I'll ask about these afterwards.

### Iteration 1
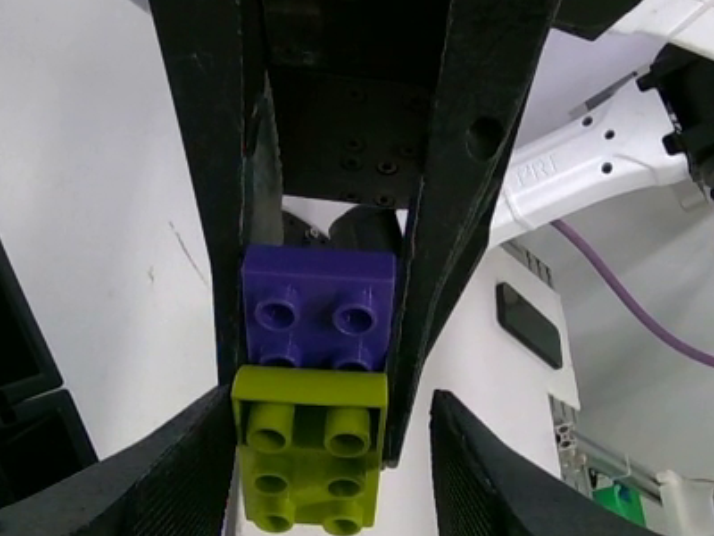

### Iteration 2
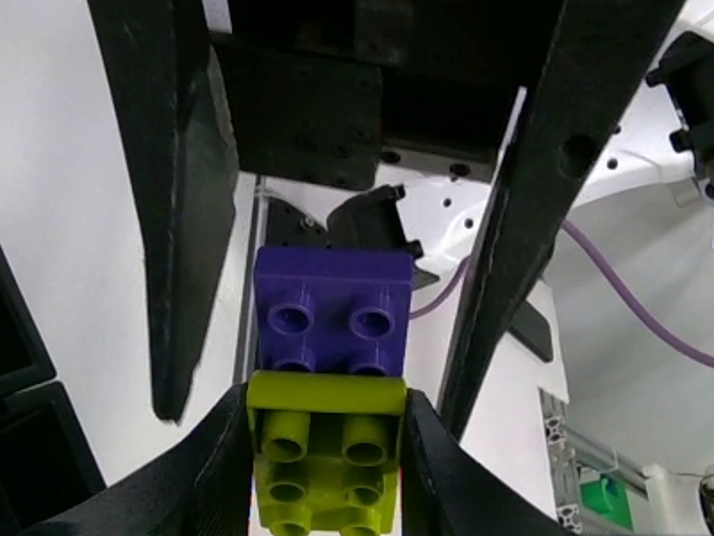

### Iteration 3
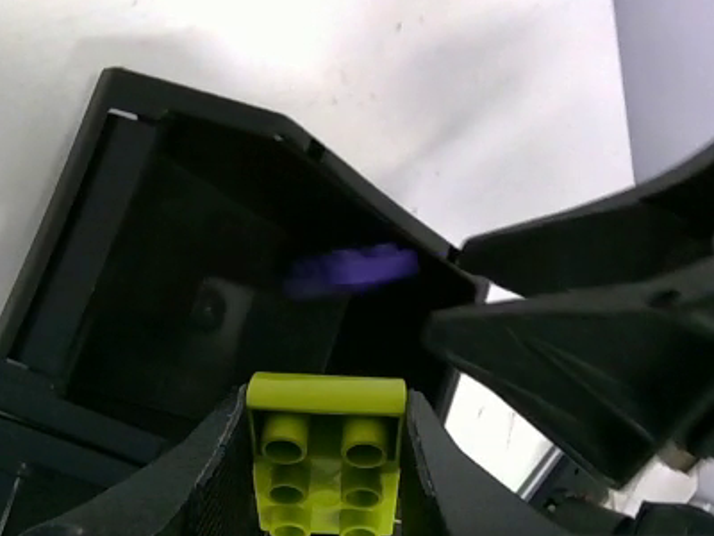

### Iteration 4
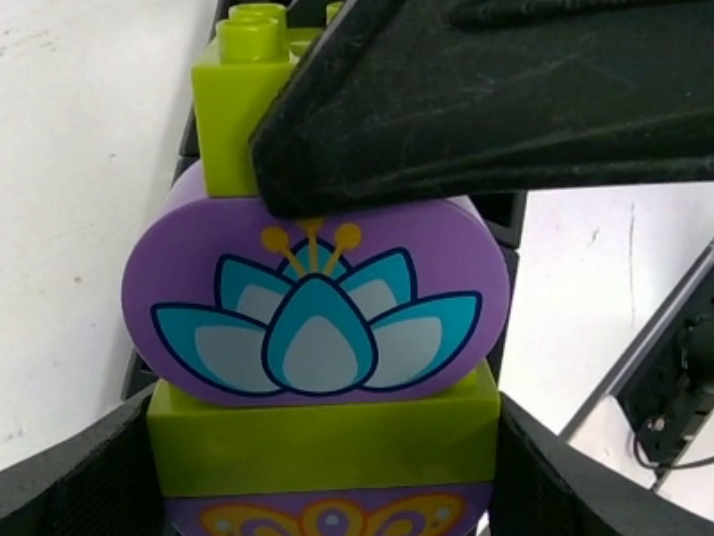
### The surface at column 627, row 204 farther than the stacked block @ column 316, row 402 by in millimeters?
Roughly 446 millimeters.

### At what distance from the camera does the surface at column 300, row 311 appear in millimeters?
Roughly 113 millimeters.

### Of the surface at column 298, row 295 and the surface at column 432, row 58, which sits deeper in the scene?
The surface at column 298, row 295.

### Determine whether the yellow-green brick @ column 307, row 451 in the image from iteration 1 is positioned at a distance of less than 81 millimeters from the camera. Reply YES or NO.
NO.

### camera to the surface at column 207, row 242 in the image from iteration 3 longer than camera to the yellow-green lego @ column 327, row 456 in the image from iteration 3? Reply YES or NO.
YES.

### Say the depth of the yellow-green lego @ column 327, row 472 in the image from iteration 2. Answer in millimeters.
Roughly 98 millimeters.

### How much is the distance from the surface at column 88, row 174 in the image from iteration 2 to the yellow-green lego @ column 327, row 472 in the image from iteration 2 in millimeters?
Roughly 462 millimeters.

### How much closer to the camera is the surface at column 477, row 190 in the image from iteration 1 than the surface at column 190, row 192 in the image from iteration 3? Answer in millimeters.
149 millimeters.

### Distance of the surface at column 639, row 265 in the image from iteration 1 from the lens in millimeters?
Roughly 1256 millimeters.

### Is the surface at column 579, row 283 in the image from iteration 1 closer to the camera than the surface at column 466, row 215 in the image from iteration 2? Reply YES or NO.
NO.

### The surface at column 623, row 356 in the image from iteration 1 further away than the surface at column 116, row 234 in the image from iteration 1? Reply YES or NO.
YES.

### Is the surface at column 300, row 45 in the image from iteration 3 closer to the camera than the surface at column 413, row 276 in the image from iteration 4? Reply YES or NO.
NO.

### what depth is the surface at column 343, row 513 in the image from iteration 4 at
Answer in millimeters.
Roughly 131 millimeters.

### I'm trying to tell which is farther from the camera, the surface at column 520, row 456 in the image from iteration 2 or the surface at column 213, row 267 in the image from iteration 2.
The surface at column 520, row 456 in the image from iteration 2.

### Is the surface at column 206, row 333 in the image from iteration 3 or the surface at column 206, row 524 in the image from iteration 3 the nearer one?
The surface at column 206, row 524 in the image from iteration 3.

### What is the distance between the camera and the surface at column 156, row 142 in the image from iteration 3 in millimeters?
Roughly 238 millimeters.

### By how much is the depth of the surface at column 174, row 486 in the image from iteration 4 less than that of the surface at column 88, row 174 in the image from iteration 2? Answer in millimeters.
381 millimeters.

